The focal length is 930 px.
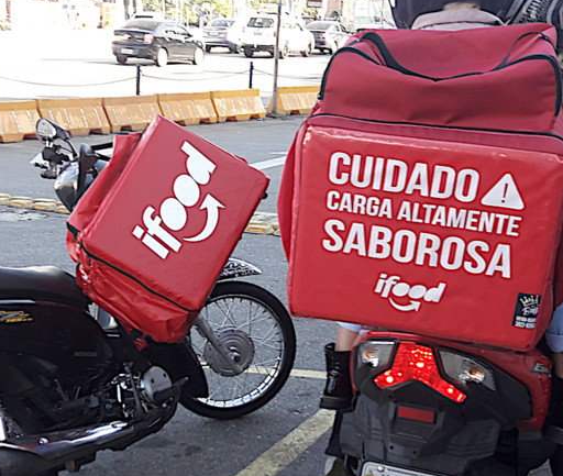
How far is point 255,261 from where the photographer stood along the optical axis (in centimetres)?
700

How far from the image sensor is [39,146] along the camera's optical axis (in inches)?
526

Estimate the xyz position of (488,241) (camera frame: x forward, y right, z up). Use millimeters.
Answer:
(2357, 516, -9)

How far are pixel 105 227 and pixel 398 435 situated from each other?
1197 millimetres

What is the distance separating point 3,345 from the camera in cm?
298

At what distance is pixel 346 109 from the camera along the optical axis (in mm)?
2533

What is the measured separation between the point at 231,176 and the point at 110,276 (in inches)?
22.7

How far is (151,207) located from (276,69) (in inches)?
646

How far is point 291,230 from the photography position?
256 centimetres

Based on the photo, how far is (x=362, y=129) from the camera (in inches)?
96.1

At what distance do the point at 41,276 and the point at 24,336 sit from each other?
10.8 inches

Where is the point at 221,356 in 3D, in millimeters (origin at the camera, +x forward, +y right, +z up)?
(3942, -254, -504)

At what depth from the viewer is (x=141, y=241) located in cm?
314

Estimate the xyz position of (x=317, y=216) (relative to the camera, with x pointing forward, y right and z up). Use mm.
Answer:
(2463, 93, 57)

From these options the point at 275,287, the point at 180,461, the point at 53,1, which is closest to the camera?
the point at 180,461

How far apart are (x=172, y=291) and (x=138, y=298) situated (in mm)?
121

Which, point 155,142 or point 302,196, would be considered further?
point 155,142

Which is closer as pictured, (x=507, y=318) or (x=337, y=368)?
(x=507, y=318)

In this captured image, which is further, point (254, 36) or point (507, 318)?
point (254, 36)

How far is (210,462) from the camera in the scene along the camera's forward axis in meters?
3.81

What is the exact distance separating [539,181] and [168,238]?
136cm

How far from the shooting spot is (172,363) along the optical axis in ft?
11.9

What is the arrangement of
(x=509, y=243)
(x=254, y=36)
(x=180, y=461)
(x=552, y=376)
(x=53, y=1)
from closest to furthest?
(x=509, y=243) < (x=552, y=376) < (x=180, y=461) < (x=254, y=36) < (x=53, y=1)
